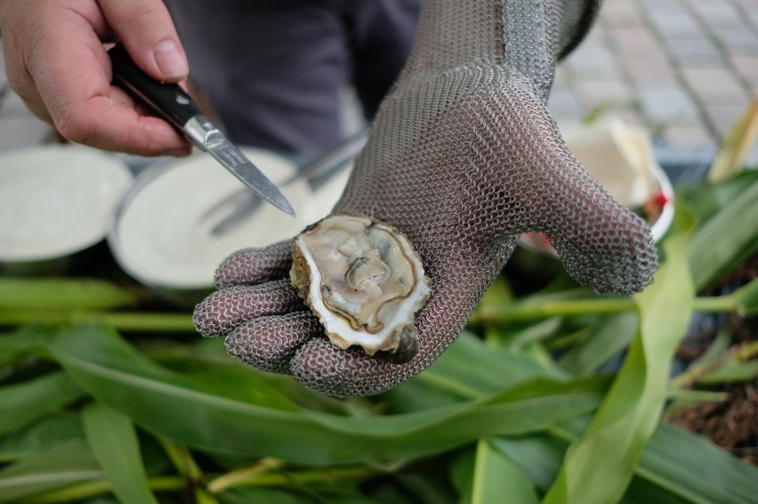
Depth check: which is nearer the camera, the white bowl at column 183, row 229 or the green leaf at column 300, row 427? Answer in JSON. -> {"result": "green leaf"}
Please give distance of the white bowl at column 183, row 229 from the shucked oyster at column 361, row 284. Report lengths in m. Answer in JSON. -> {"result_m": 0.319}
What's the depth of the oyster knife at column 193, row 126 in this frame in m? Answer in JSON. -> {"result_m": 0.549}
